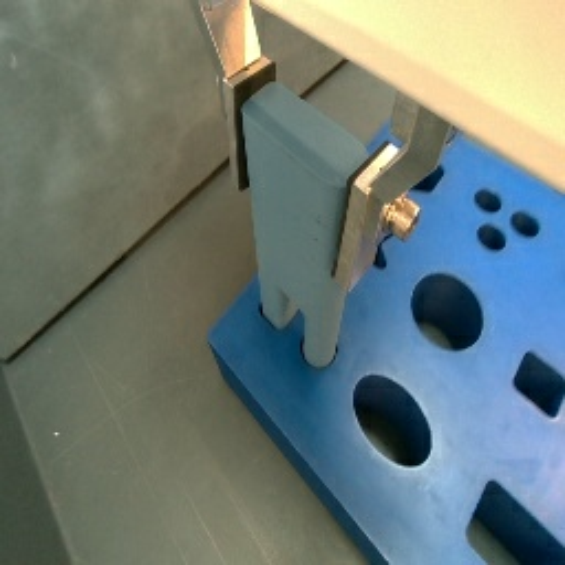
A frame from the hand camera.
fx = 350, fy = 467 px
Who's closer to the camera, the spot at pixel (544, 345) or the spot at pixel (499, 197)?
the spot at pixel (544, 345)
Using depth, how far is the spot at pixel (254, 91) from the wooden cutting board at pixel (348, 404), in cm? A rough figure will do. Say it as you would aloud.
not found
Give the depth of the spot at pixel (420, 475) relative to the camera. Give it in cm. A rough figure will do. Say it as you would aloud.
eighteen centimetres
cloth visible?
no
